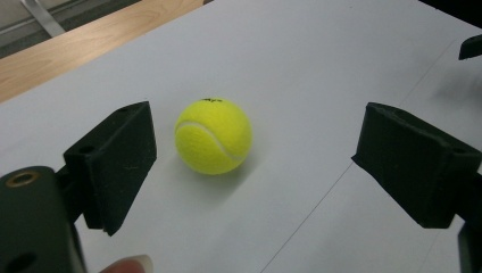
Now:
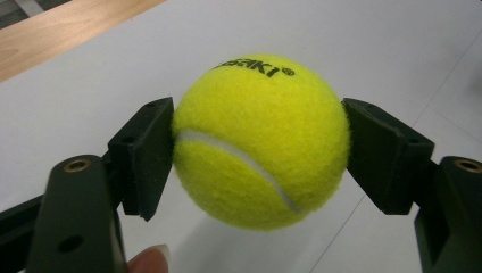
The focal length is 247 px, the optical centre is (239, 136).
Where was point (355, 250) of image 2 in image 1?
[327, 223]
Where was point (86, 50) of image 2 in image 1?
[107, 60]
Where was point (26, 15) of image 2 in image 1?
[49, 35]
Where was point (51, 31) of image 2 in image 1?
[78, 45]
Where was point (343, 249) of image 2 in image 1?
[318, 221]
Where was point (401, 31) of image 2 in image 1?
[379, 43]
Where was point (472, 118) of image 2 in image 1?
[438, 117]
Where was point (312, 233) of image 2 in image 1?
[291, 208]
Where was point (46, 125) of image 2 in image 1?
[73, 119]
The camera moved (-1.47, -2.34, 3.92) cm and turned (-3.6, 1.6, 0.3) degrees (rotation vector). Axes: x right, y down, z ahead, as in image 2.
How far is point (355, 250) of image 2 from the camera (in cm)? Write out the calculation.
Match in image 1: (327, 223)
Lens distortion: small
Corrected for the turn = (327, 223) rotated by (3.6, -1.6, -0.3) degrees = (318, 205)
Disparity in y = 205 - 250 = -45 px
Pixels from centre = 205 - 136 = 69 px
Depth = (focal length × move down - pixels from centre × move ahead) / disparity = (247 × (-2.34) - 69 × 3.92) / (-45) = (-577.98 - 270.48) / (-45) = -848.46 / (-45) = 18.9 cm
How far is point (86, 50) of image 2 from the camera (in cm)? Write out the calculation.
Match in image 1: (107, 60)
Lens distortion: small
Corrected for the turn = (107, 60) rotated by (3.6, -1.6, -0.3) degrees = (95, 42)
Disparity in x = 95 - 86 = 9 px, too small to triangulate
Depth by eye ≈ 24.9 cm
